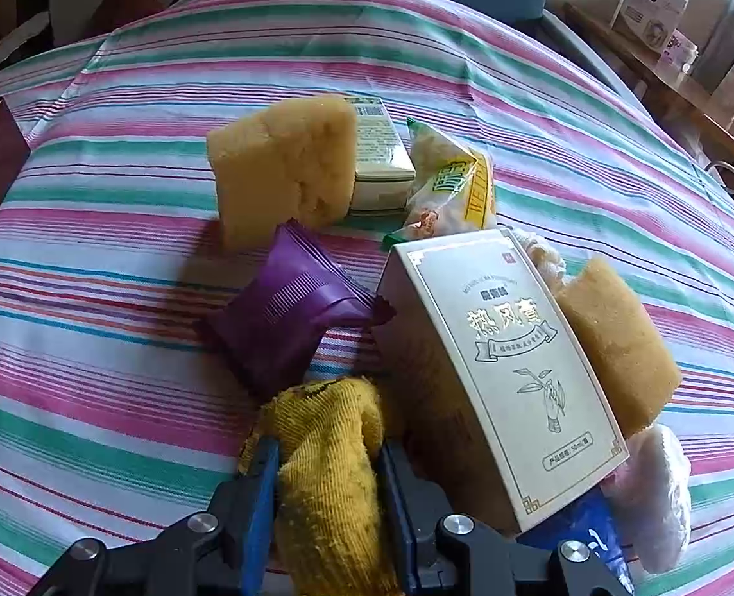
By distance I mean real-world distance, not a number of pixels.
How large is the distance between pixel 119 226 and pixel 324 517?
0.17 metres

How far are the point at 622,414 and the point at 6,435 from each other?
9.67 inches

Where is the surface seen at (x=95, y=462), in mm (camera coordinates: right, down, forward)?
(-102, 60, 113)

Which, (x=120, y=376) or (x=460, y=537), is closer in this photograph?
(x=460, y=537)

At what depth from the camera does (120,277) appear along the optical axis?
0.16m

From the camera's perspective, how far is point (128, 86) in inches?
9.57

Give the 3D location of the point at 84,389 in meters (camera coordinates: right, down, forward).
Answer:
(-0.115, 0.034, 0.127)

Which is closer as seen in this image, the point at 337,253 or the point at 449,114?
the point at 337,253

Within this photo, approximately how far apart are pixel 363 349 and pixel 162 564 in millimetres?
116

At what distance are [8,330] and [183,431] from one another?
0.11m

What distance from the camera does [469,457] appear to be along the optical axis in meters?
0.10

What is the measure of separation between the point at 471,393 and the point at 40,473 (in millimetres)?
162

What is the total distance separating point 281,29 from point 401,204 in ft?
0.71

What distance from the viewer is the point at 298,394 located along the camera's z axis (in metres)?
0.11

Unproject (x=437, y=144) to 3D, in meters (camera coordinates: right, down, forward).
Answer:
(0.040, -0.086, 0.206)

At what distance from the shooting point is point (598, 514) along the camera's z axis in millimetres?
111

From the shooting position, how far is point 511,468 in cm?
9.4

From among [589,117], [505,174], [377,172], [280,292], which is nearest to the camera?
[280,292]

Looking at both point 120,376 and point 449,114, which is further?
point 449,114

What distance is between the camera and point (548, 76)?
1.016ft

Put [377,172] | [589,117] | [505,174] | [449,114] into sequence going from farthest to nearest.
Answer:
1. [589,117]
2. [449,114]
3. [505,174]
4. [377,172]

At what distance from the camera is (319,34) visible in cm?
27.3

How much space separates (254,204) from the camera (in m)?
0.15
